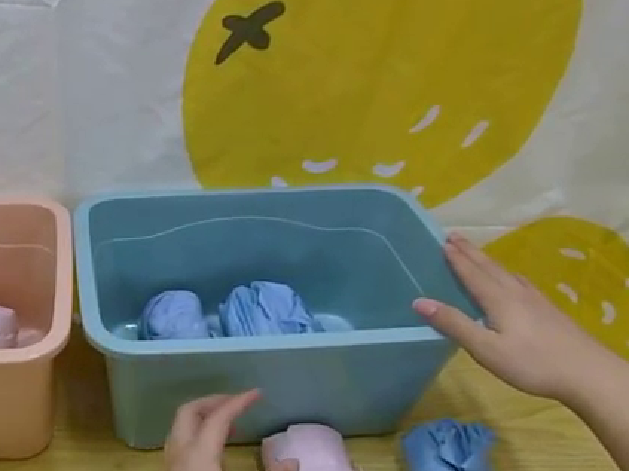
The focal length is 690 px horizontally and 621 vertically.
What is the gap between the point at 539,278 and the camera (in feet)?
2.87

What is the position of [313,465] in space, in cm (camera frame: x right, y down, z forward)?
(0.1, 21.2, 57.8)

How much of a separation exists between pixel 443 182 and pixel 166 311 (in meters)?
0.30

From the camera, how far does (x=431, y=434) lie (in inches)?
23.98

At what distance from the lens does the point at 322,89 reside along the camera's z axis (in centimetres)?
63.3

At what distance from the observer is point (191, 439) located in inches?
17.88

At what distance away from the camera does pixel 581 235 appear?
80.7cm

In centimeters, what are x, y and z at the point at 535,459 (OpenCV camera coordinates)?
(19.3, 22.7, 67.9)

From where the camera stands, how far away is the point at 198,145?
0.64 m

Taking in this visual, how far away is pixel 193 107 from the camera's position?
60.6 centimetres

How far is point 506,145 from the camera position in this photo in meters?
0.74

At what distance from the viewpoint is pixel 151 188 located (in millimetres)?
649

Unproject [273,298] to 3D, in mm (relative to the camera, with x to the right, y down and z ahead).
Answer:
(-40, 69, 697)
